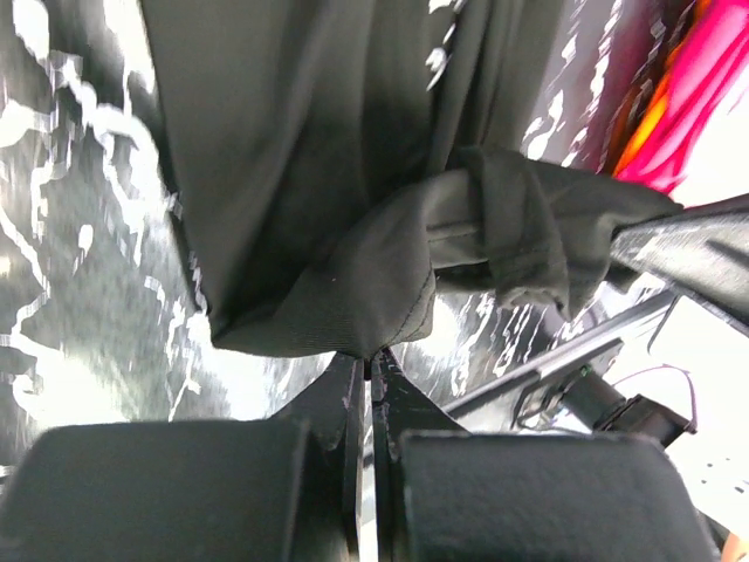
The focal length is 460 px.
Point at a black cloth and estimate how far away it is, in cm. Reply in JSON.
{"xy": [346, 190], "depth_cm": 21.3}
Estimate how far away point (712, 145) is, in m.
0.33
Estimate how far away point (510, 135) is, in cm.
27.2
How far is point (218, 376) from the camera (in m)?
0.27
